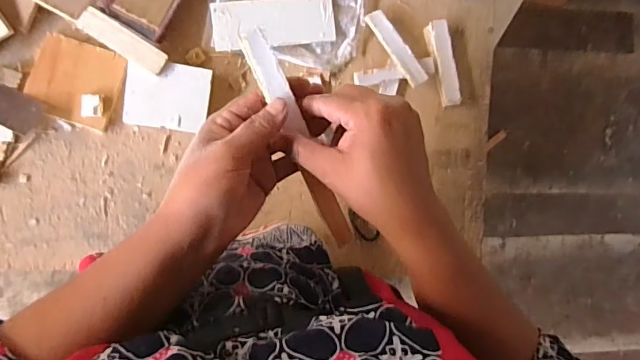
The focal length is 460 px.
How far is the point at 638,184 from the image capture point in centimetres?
146.6

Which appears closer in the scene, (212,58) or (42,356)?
(42,356)

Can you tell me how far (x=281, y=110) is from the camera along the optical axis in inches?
13.02

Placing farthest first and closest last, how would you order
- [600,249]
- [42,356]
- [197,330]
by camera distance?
[600,249] → [197,330] → [42,356]

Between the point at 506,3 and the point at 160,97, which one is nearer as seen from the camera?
the point at 160,97

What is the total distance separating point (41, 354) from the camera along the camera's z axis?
29.6cm

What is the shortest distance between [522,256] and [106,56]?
1278 mm

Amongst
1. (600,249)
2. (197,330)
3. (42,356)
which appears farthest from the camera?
(600,249)

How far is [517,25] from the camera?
1.536 m

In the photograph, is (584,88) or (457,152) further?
(584,88)

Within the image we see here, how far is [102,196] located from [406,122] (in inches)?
12.21

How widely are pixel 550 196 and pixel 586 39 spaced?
20.95 inches

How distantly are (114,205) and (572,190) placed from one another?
135.8cm

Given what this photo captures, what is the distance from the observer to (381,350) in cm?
28.1

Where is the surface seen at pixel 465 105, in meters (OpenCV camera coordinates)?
(0.165, -0.085, 0.527)

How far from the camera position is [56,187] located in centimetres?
44.5

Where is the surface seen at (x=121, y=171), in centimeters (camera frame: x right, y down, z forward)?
(-19.8, -0.9, 45.8)

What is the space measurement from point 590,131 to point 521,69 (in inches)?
11.73

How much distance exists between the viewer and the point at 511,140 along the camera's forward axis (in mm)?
1404

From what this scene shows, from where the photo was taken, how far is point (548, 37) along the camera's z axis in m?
1.516

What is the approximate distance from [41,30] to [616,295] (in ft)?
5.286

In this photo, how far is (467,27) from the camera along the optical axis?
0.534 meters

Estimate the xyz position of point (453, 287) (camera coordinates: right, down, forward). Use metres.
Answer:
(0.094, 0.075, 0.327)
